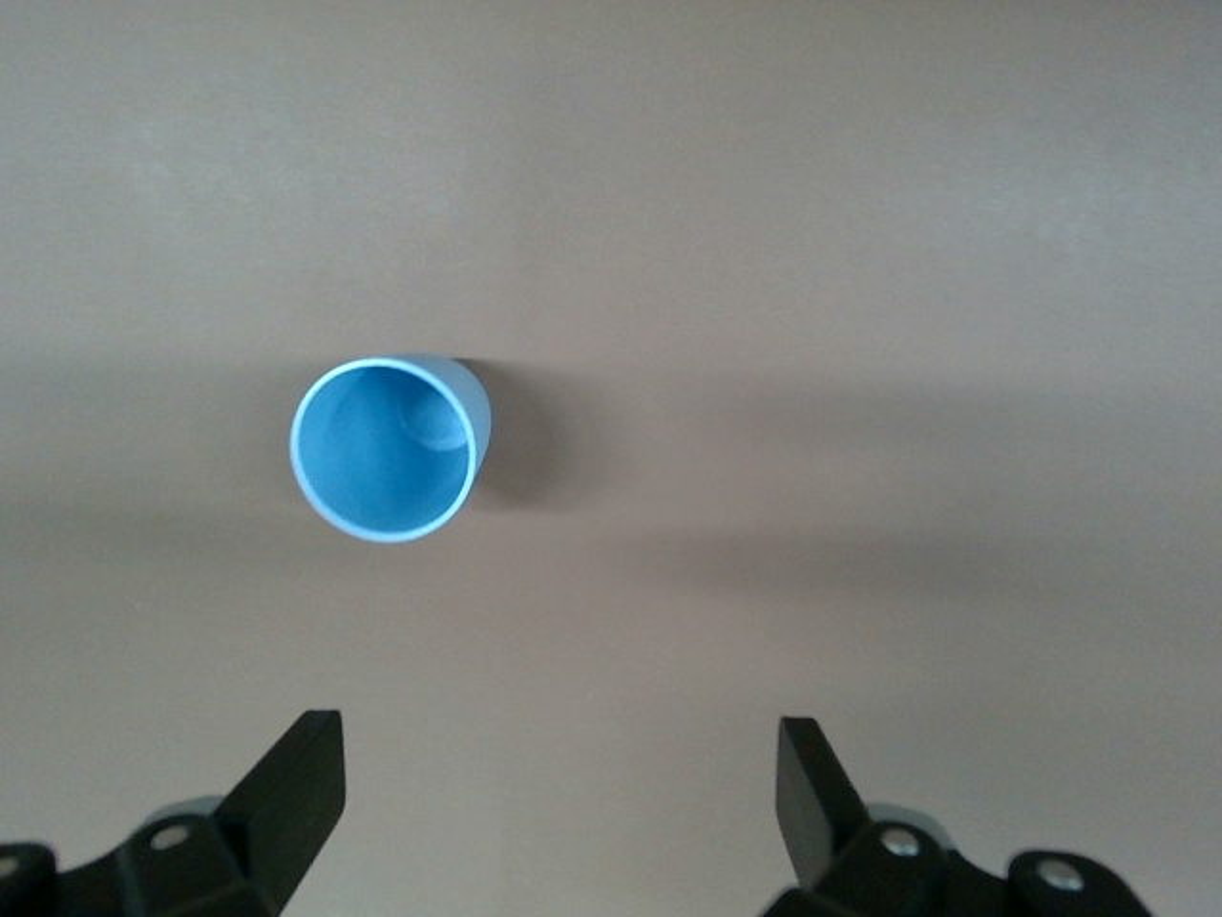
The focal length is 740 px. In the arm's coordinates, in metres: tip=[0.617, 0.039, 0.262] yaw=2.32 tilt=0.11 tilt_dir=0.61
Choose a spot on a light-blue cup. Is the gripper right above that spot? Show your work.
Light-blue cup: at (388, 440)
Going straight down, the gripper lands at: (598, 465)
Gap right in the image ≈ -0.112 m
Gap up in the image ≈ 0.019 m
Image right, in the arm's axes = (cos(yaw), sin(yaw)) = (cos(2.32), sin(2.32)) = (-0.681, 0.732)
Image up, in the arm's axes = (-sin(yaw), cos(yaw)) = (-0.732, -0.681)
Move = gap right × image right + gap up × image up = -0.112 × (-0.681, 0.732) + 0.019 × (-0.732, -0.681) = (0.062, -0.095) m
Goal = tip + move = (0.617, 0.039) + (0.062, -0.095) = (0.679, -0.056) m
Length of the move = √(0.062² + (-0.095)²) = 0.113 m
Lined up (within 0.02 m)? 0.113 ≥ 0.02, so no
